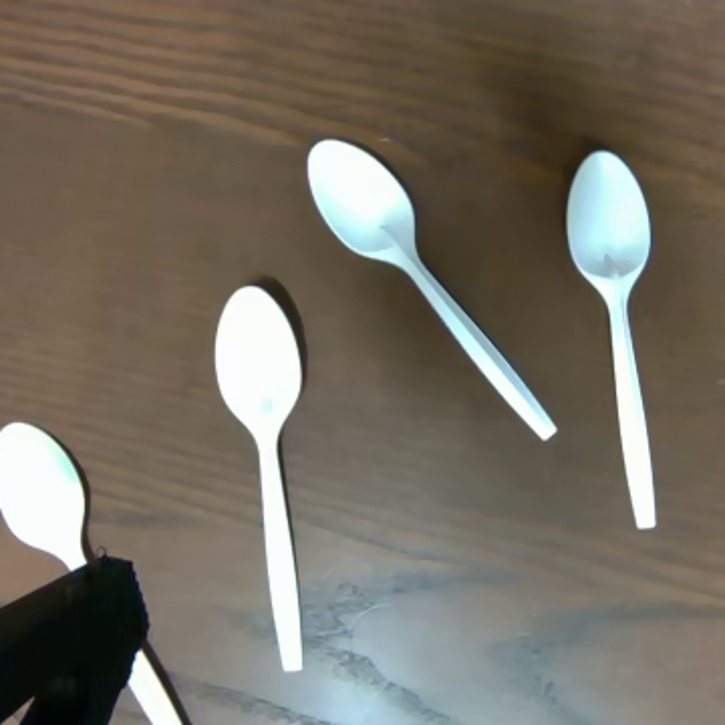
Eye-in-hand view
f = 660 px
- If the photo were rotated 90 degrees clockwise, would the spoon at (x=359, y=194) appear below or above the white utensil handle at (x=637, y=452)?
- above
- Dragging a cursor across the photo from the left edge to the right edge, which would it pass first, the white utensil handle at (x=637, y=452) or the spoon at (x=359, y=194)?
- the spoon
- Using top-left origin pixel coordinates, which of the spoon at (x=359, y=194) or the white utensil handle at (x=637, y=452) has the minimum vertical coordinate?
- the spoon
